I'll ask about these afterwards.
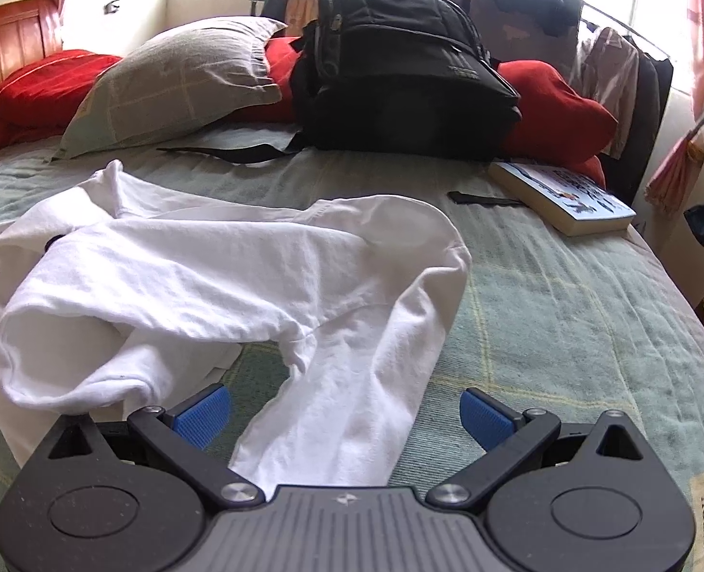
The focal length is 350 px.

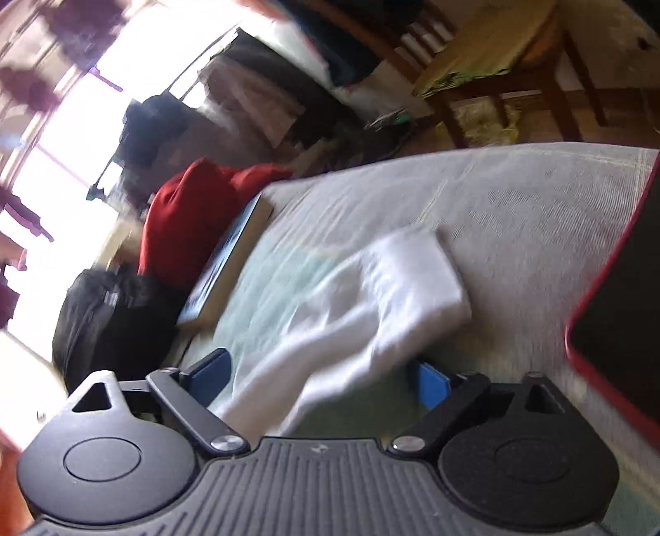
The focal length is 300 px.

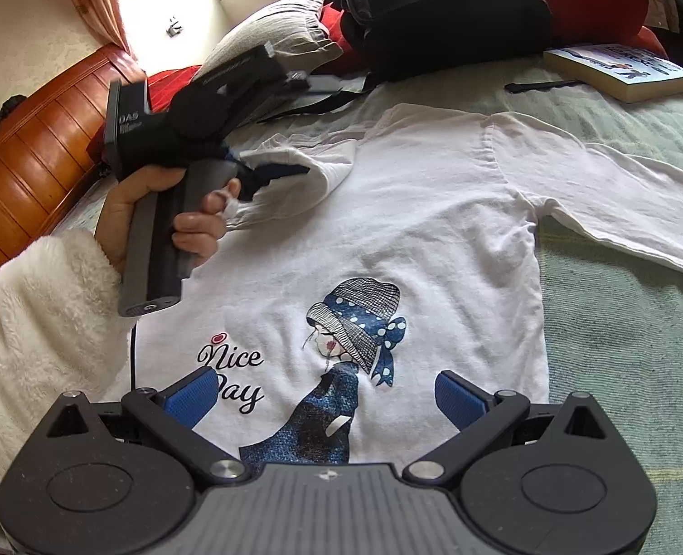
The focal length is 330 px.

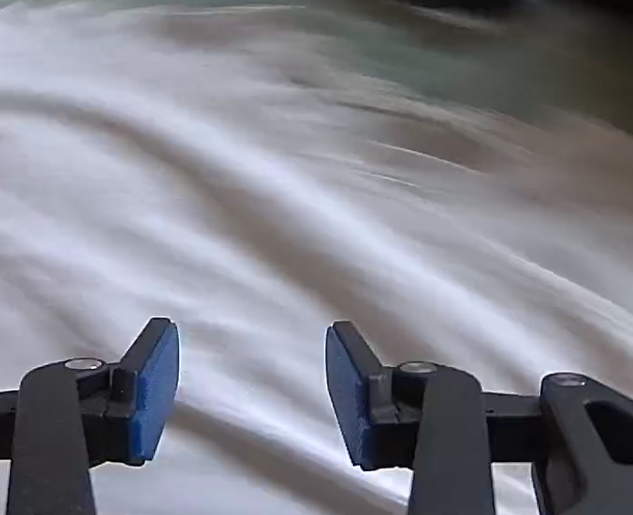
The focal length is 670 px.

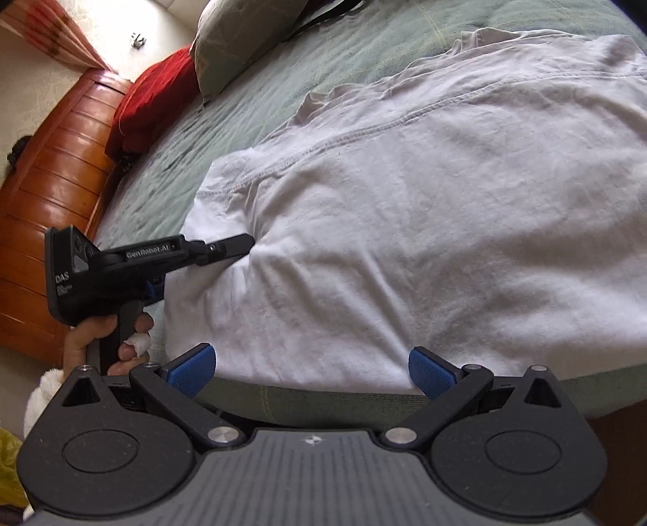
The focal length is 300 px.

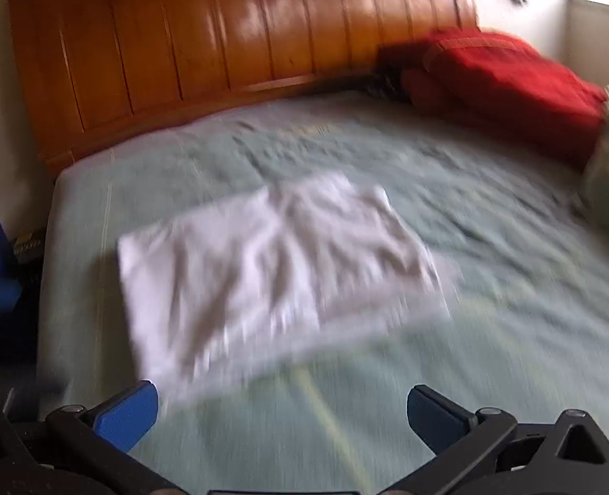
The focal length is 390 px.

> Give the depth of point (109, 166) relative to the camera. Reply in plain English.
Estimated at 669 mm.
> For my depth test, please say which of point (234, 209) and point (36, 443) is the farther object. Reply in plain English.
Point (234, 209) is farther.
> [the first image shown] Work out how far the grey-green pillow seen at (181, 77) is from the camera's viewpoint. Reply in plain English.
Somewhere near 483 mm.
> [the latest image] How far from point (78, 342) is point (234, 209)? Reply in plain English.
I get 206 mm.
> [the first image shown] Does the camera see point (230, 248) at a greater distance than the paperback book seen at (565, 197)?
No
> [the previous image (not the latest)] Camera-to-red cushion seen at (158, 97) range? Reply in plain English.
That's 769 mm.
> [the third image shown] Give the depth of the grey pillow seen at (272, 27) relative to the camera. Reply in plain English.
Close to 586 mm.
